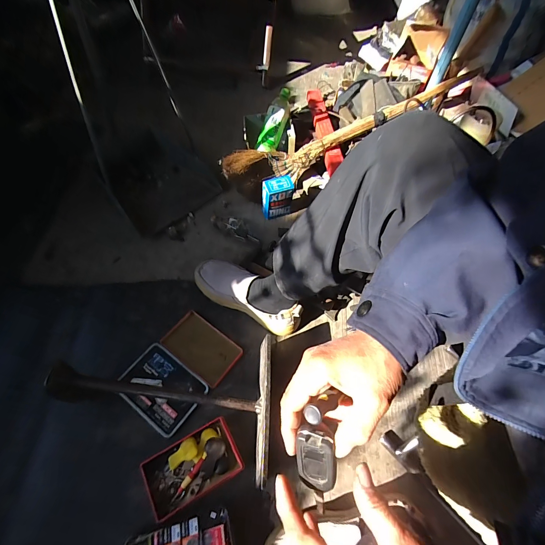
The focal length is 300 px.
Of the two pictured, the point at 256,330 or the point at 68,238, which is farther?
the point at 68,238

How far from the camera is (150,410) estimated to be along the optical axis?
0.58 m

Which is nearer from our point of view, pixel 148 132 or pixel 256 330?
pixel 256 330

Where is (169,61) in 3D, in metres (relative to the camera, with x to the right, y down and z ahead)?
(-0.345, -0.705, 1.012)

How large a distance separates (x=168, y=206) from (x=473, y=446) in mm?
846

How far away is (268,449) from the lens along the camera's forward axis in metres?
0.49

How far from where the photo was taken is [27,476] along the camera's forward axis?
53.2 centimetres

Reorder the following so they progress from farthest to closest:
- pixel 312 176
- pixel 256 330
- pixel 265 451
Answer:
pixel 312 176 > pixel 256 330 > pixel 265 451

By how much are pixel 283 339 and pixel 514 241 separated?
514 millimetres

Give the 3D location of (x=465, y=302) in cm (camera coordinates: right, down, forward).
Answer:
(16.8, 2.6, 26.4)

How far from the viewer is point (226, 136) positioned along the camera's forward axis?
1094 millimetres

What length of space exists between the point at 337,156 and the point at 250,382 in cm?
61.8

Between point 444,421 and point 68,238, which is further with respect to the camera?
point 68,238

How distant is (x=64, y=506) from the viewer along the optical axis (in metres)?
0.51

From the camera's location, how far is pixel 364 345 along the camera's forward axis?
0.28 metres

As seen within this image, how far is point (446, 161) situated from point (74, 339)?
740mm

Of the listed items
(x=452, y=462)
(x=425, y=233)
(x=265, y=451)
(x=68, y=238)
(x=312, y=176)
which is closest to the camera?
(x=425, y=233)

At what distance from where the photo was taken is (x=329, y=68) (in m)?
1.05

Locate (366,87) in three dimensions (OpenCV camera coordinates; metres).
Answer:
(0.263, -0.517, 0.850)

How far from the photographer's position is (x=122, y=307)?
0.69m

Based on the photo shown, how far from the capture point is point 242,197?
87.4 centimetres

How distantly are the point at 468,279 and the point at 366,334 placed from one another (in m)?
0.10

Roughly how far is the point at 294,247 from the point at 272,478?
42.6cm
